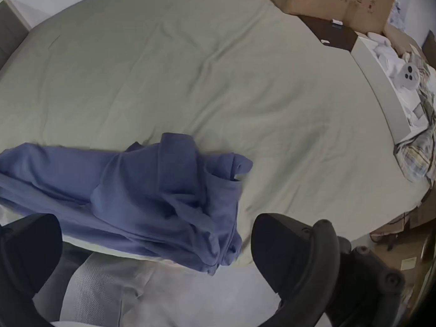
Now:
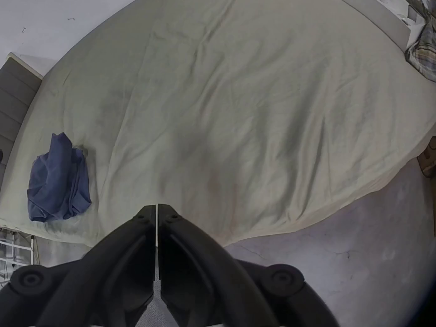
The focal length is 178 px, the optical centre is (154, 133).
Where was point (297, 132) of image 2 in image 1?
[272, 192]
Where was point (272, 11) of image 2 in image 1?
[290, 52]
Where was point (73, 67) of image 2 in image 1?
[65, 30]
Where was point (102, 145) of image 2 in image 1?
[77, 137]
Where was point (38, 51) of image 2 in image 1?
[33, 1]
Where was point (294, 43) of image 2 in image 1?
[300, 98]
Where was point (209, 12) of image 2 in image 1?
[227, 25]
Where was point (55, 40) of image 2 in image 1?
out of view
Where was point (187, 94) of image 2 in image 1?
[178, 113]
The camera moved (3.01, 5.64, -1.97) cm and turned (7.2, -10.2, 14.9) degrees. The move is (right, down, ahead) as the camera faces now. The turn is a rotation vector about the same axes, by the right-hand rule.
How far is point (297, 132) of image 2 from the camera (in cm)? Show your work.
Same point in image 1: (272, 192)
Lens distortion: too large to triangulate
Estimated depth ≈ 17.9 cm
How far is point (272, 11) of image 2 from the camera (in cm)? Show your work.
Same point in image 1: (290, 52)
Lens distortion: too large to triangulate
Estimated depth ≈ 28.9 cm
